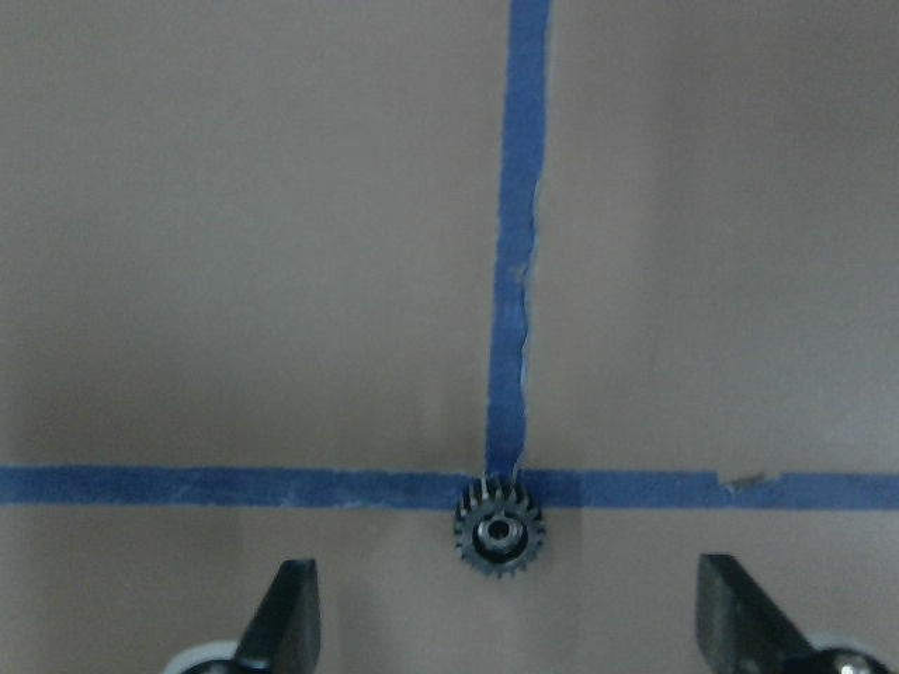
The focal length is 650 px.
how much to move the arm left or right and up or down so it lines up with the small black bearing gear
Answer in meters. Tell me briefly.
Go 0.001 m to the left and 0.011 m up.

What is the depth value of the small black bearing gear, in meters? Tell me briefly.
0.160 m from the camera.

